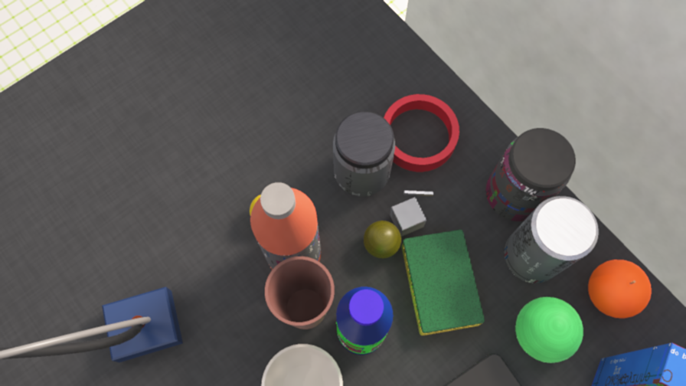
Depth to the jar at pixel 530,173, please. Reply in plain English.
Looks like 25.9 inches.
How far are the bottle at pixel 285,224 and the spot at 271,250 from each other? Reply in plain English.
1.7 inches or so.
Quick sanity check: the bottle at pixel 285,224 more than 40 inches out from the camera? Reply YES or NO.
NO
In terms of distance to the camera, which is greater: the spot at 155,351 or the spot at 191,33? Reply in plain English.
the spot at 191,33
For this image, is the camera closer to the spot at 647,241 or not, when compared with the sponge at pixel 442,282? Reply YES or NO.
NO
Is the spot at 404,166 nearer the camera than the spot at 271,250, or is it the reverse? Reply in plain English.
The spot at 271,250 is in front.
